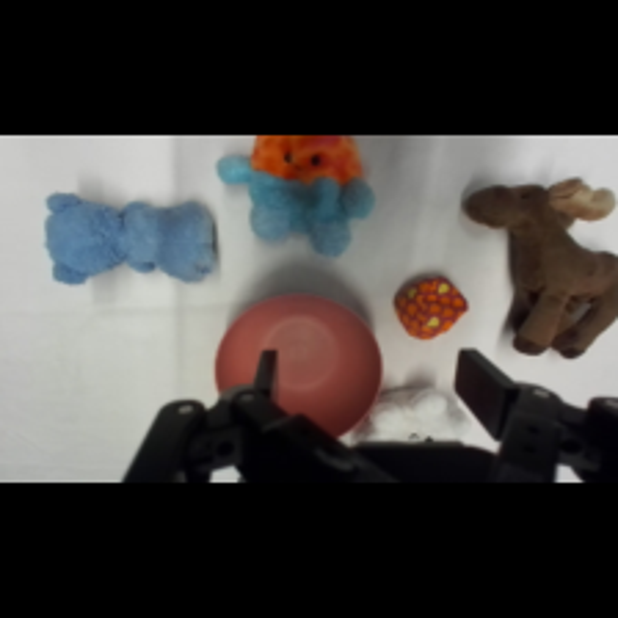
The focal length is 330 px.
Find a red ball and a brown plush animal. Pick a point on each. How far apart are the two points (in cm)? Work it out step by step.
Red ball: pixel (431, 307), depth ~ 35.0 cm
Brown plush animal: pixel (553, 268), depth ~ 32.7 cm
Offset in the image plane ~ 11.7 cm
Depth offset = 35.0 - 32.7 = 2.3 cm
Distance = sqrt(offset in the image plane**2 + depth offset**2) = sqrt(11.7**2 + 2.3**2) = 11.9 cm
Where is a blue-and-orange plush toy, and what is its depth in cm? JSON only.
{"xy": [299, 186], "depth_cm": 30.4}
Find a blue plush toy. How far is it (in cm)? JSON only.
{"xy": [128, 238], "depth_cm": 32.5}
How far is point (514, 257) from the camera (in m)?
0.379
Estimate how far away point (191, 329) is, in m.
0.401
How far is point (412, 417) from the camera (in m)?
0.376
